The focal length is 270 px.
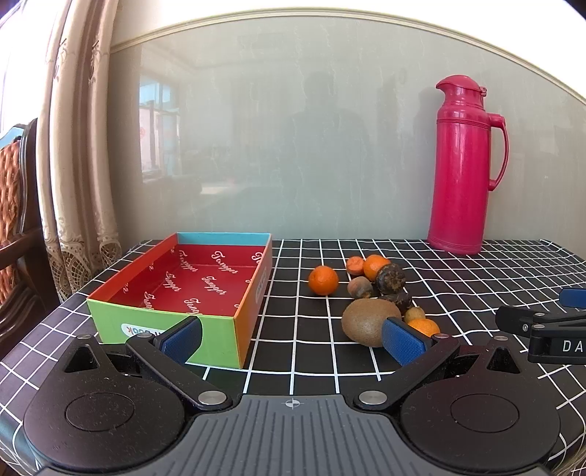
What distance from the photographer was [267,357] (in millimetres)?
251

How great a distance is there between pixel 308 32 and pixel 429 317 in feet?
2.031

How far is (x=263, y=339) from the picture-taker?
0.277m

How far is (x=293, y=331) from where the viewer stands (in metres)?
0.290

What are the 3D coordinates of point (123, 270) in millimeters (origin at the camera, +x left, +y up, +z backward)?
(208, -22, -290)

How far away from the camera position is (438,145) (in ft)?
1.625

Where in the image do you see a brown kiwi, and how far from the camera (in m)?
[366,320], 0.250 m

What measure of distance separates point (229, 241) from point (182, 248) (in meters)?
0.088

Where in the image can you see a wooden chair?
[15, 234]

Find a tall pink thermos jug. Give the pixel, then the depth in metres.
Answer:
[463, 165], 0.457 metres

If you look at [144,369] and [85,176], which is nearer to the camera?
[144,369]

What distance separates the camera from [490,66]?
0.453 m

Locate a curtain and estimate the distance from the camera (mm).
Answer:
[73, 147], 453 mm

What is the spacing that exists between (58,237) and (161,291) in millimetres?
402

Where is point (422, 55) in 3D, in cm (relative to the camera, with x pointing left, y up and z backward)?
(-30.9, 47.1, -47.2)

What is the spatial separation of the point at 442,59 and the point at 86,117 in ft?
2.879

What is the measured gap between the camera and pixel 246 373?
229 millimetres

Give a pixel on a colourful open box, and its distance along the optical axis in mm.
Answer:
(190, 289), 368 mm

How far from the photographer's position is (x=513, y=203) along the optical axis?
57.7cm

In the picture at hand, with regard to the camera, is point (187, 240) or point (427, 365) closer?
point (427, 365)

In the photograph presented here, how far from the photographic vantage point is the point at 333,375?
22.7cm

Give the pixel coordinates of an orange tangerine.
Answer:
[323,280]

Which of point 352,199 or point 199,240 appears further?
point 352,199
